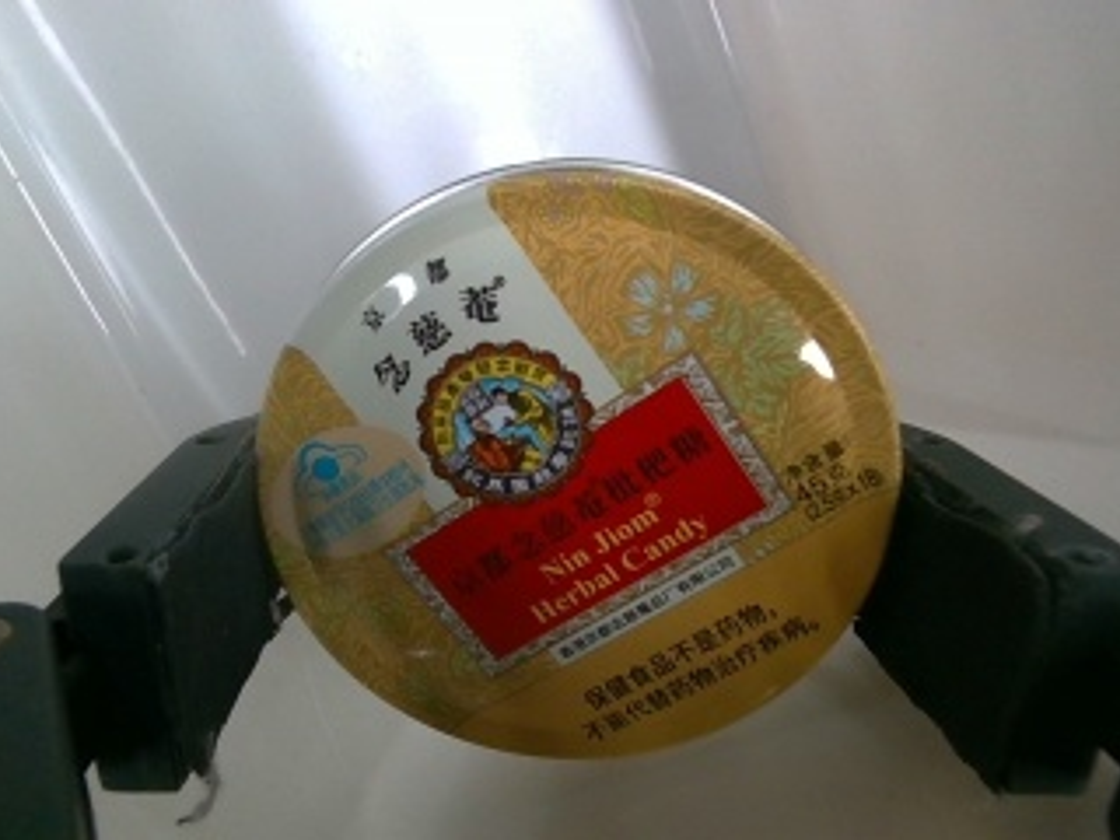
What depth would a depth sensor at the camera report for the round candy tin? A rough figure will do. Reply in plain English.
Looking through the camera, the round candy tin is about 7 cm away.

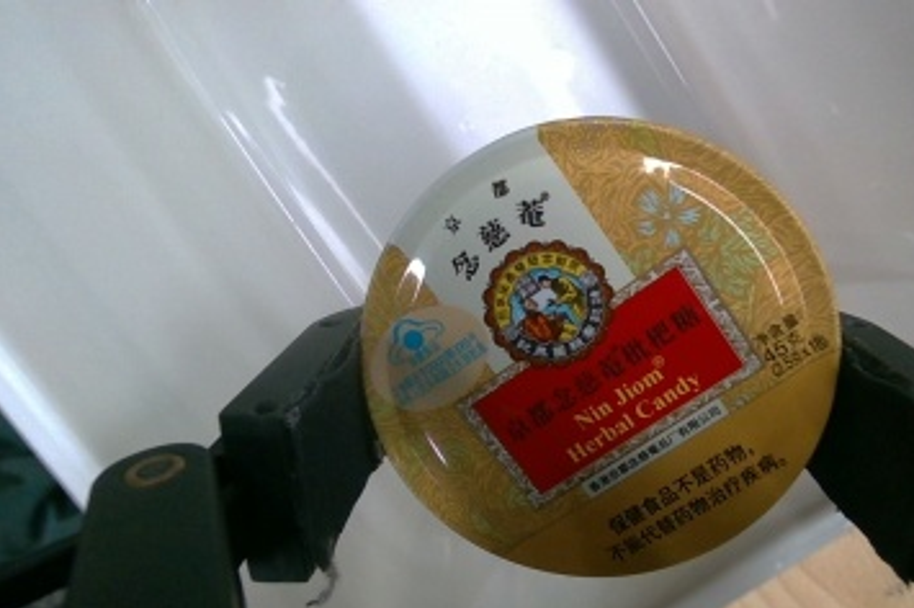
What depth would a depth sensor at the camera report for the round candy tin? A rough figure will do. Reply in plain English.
Looking through the camera, the round candy tin is about 7 cm away.

